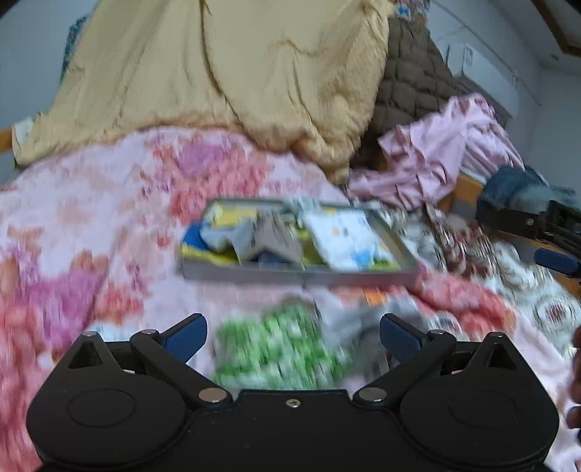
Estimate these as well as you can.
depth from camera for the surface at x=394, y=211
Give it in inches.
The surface at x=394, y=211 sits about 23.9 inches away.
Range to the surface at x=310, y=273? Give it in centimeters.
About 37.2 centimeters.
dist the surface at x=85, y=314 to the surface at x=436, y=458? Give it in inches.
About 12.5 inches.
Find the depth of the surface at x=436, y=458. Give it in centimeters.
I'd estimate 3.3 centimeters.
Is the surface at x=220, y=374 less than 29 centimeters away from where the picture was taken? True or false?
True
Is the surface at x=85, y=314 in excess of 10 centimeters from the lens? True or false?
True
